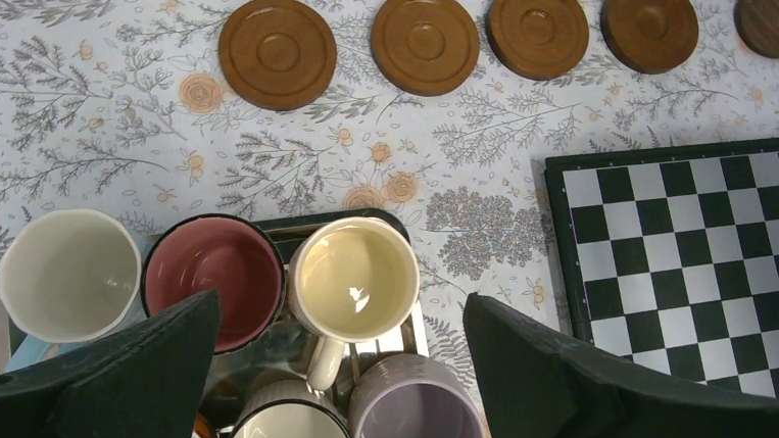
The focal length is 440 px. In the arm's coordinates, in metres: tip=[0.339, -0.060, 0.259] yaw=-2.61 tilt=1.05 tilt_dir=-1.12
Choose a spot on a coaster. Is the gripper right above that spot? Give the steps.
Coaster: pixel (278, 51)
Going straight down, the gripper lands at: (312, 314)
Error right in the picture ≈ -0.033 m
Error up in the picture ≈ 0.246 m
Picture right, in the arm's axes = (cos(yaw), sin(yaw)) = (cos(-2.61), sin(-2.61)) = (-0.862, -0.507)
Picture up, in the arm's axes = (-sin(yaw), cos(yaw)) = (0.507, -0.862)
Move = error right × picture right + error up × picture up = -0.033 × (-0.862, -0.507) + 0.246 × (0.507, -0.862) = (0.153, -0.195) m
New position = tip + move = (0.339, -0.060) + (0.153, -0.195) = (0.492, -0.255) m
Length of the move = √(0.153² + (-0.195)²) = 0.248 m
Lined up (within 0.02 m)? 0.248 ≥ 0.02, so no
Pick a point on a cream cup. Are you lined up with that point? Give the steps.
Cream cup: pixel (353, 264)
Going straight down, the gripper lands at: (312, 314)
Error right in the picture ≈ 0.040 m
Error up in the picture ≈ 0.046 m
Picture right, in the arm's axes = (cos(yaw), sin(yaw)) = (cos(-2.61), sin(-2.61)) = (-0.862, -0.507)
Picture up, in the arm's axes = (-sin(yaw), cos(yaw)) = (0.507, -0.862)
Move = error right × picture right + error up × picture up = 0.040 × (-0.862, -0.507) + 0.046 × (0.507, -0.862) = (-0.011, -0.060) m
New position = tip + move = (0.339, -0.060) + (-0.011, -0.060) = (0.328, -0.120) m
Length of the move = √((-0.011)² + (-0.060)²) = 0.061 m
Lined up (within 0.02 m)? 0.061 ≥ 0.02, so no
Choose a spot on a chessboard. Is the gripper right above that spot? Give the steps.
Chessboard: pixel (666, 213)
Going straight down, the gripper lands at: (312, 314)
Error right in the picture ≈ 0.350 m
Error up in the picture ≈ 0.103 m
Picture right, in the arm's axes = (cos(yaw), sin(yaw)) = (cos(-2.61), sin(-2.61)) = (-0.862, -0.507)
Picture up, in the arm's axes = (-sin(yaw), cos(yaw)) = (0.507, -0.862)
Move = error right × picture right + error up × picture up = 0.350 × (-0.862, -0.507) + 0.103 × (0.507, -0.862) = (-0.249, -0.266) m
New position = tip + move = (0.339, -0.060) + (-0.249, -0.266) = (0.090, -0.326) m
Length of the move = √((-0.249)² + (-0.266)²) = 0.364 m
Lined up (within 0.02 m)? 0.364 ≥ 0.02, so no
